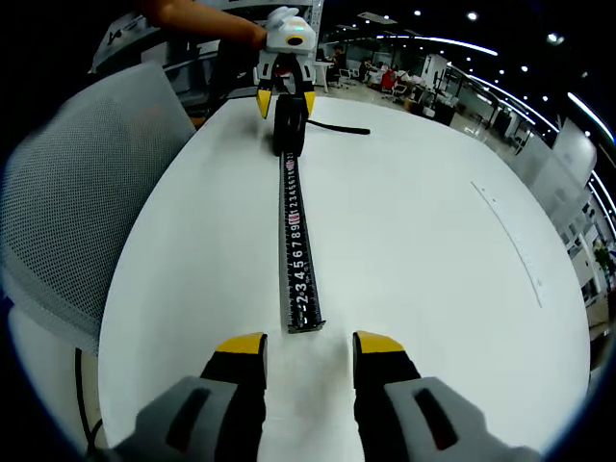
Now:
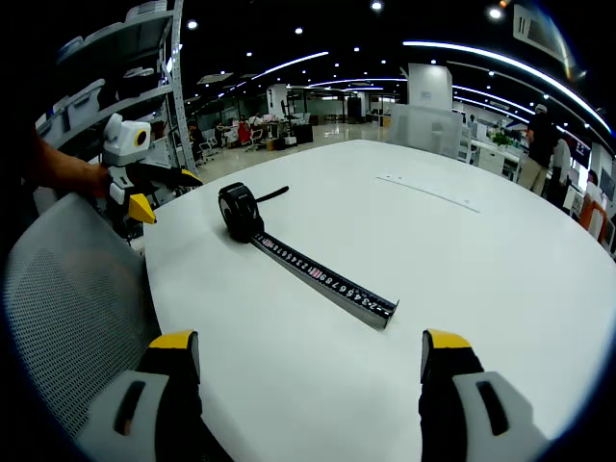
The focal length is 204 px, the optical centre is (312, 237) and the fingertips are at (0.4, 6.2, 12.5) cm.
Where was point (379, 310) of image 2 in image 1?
[302, 310]
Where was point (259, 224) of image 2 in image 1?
[298, 144]
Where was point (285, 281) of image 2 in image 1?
[266, 211]
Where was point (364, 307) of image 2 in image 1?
[290, 292]
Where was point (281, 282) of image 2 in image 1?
[263, 210]
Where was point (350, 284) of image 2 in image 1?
[308, 256]
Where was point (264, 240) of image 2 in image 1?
[290, 160]
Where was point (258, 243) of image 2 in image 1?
[282, 161]
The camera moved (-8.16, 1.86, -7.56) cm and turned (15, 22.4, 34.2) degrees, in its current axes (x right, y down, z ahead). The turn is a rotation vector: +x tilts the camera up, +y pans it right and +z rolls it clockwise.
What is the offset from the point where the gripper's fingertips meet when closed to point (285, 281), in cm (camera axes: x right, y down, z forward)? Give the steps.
Match in image 1: (266, 211)
Lens distortion: small
Corrected for the turn = (266, 211) rotated by (-15, -22.4, -34.2) degrees = (180, 327)
Shift in x = 180 - 285 = -105 px
Pixels from centre = 180 - 312 = -132 px
Depth = (focal length * move right - pixels from centre * move ahead) / shift = (204 * (-8.16) - (-132) * (-7.56)) / (-105) = (-1664.64 - 997.92) / (-105) = -2662.56 / (-105) = 25.4 cm
Right of the camera ≈ -3.4 cm
Down from the camera ≈ 5.6 cm
From the fingertips = (right, down, depth) - fingertips = (-3.4, 5.6, 25.4) - (0.4, 6.2, 12.5) = (-3.8, -0.6, 12.9) cm
Between the fingers? no
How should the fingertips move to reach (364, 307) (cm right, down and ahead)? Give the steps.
Match in image 1: (290, 292)
Lens distortion: small
Corrected for the turn = (290, 292) rotated by (-15, -22.4, -34.2) degrees = (261, 391)
Shift in x = 261 - 364 = -103 px
Pixels from centre = 261 - 312 = -51 px
Depth = (focal length * move right - pixels from centre * move ahead) / shift = (204 * (-8.16) - (-51) * (-7.56)) / (-103) = (-1664.64 - 385.56) / (-103) = -2050.2 / (-103) = 19.9 cm
Right of the camera ≈ 5.4 cm
Down from the camera ≈ 7.3 cm
From the fingertips = (right, down, depth) - fingertips = (5.4, 7.3, 19.9) - (0.4, 6.2, 12.5) = (5.0, 1.1, 7.4) cm
Between the fingers? no
